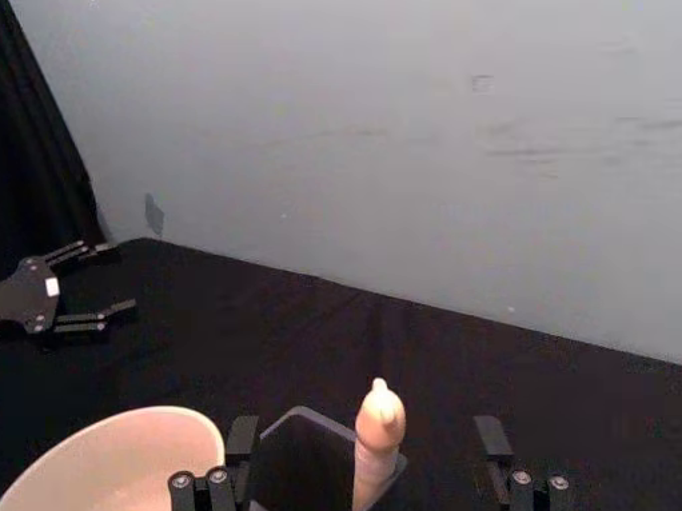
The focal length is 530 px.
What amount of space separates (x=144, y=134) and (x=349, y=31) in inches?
16.93

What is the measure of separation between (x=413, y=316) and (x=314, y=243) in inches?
6.71

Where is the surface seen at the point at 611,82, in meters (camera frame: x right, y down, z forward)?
(0.179, -0.115, 0.347)

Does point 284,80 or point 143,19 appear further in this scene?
point 143,19

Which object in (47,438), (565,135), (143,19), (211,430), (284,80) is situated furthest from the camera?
(143,19)

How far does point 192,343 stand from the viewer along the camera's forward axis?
1.820 feet

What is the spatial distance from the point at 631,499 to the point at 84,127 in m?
0.929

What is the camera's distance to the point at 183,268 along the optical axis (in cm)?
75.3

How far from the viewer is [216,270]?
2.382ft

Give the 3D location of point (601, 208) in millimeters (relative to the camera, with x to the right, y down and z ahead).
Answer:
(192, -35, 387)

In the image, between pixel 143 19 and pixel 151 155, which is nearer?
pixel 143 19

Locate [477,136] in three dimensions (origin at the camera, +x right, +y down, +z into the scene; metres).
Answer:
(0.111, -0.097, 0.429)

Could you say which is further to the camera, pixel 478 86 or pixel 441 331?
pixel 441 331

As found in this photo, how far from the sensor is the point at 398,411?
0.173 meters

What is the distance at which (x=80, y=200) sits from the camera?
98.2 cm

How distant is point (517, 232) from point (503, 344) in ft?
0.314

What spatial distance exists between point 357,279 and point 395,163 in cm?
16.0

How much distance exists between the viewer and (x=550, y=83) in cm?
37.4

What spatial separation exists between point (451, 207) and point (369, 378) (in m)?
0.169

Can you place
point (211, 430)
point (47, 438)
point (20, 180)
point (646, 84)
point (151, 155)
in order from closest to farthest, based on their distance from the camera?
point (211, 430)
point (646, 84)
point (47, 438)
point (151, 155)
point (20, 180)

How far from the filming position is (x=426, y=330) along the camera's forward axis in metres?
0.488

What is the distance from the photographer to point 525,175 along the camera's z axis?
16.37 inches

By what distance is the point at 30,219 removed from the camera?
0.963 meters
